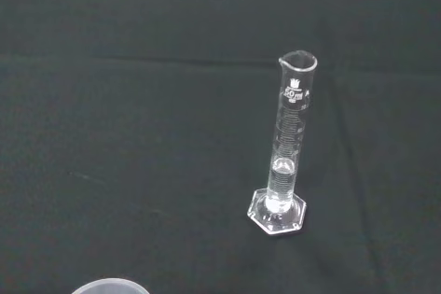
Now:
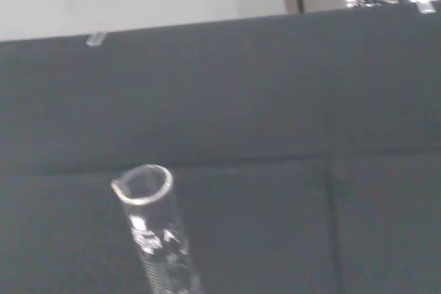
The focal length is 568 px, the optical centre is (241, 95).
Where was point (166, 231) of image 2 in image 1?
[306, 91]
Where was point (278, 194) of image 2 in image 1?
hidden
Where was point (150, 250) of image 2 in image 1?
[294, 101]
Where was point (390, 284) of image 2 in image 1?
[382, 152]
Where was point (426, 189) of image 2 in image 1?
[402, 96]
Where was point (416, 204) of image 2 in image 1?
[396, 105]
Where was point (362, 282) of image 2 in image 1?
[364, 150]
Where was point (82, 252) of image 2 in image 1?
[157, 118]
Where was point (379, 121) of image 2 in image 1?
[366, 47]
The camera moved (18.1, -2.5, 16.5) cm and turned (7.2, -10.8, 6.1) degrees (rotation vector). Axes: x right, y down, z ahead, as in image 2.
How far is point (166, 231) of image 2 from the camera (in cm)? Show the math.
Match in image 1: (306, 91)
Lens distortion: small
Without the rotation = (306, 91) rotated by (-7.2, 10.8, -6.1) degrees = (422, 151)
Parallax in x = 422 - 166 = 256 px
Pixels from centre = 422 - 241 = 181 px
Depth = (focal length * move right - pixels from centre * move ahead) / parallax = (568 * 18.1 - 181 * 16.5) / 256 = (10280.8 - 2986.5) / 256 = 7294.3 / 256 = 28.5 cm
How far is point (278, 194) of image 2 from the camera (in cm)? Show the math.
Match in image 1: hidden, so can't triangulate
Depth: about 54.6 cm
